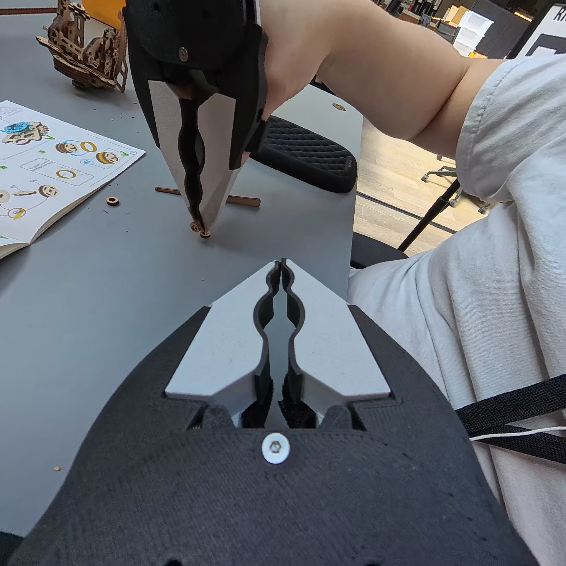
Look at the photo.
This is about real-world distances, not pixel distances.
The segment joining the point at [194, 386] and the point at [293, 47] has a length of 0.22 m.
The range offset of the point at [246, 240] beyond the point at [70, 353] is 0.09 m.
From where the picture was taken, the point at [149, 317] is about 0.16 m away.
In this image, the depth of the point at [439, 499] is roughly 0.04 m.
